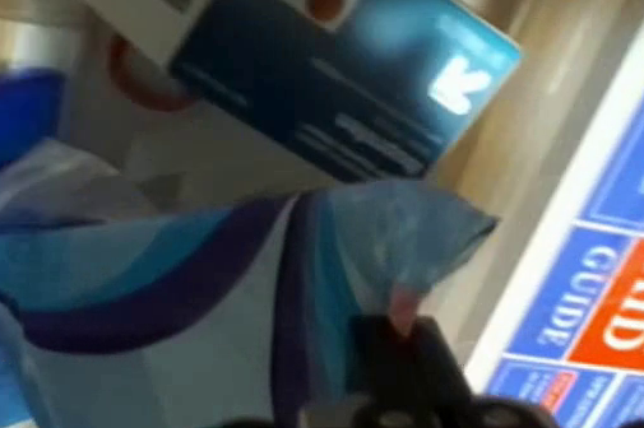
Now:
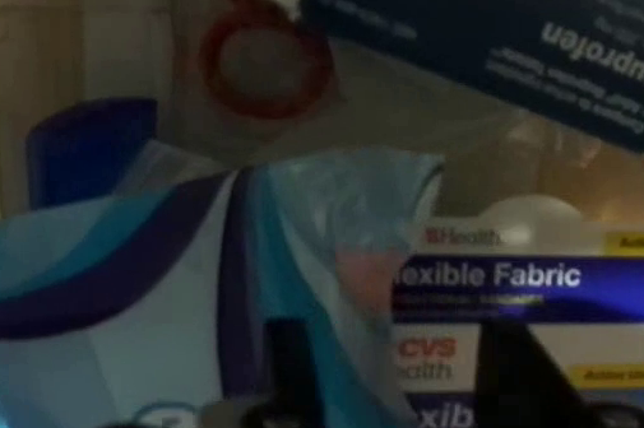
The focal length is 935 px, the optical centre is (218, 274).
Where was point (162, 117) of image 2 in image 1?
[69, 91]
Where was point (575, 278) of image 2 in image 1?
hidden
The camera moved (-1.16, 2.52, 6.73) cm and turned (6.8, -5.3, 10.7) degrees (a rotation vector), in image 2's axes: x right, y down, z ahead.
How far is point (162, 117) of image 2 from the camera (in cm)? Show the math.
Match in image 1: (69, 91)
Lens distortion: small
With the camera's turn undone = (69, 91) rotated by (-6.8, 5.3, -10.7) degrees = (137, 227)
Disparity in y = 227 − 117 = 110 px
Pixels from centre = 227 − 274 = -47 px
Depth = (focal length × move down − pixels from centre × move ahead) ÷ disparity = (935 × 2.52 − (-47) × 6.73) ÷ 110 = (2356.2 − (-316.31)) ÷ 110 = 2672.51 ÷ 110 = 24.3 cm
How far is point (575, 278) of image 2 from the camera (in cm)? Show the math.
Match in image 1: hidden, so can't triangulate
Estimated depth ≈ 19.2 cm
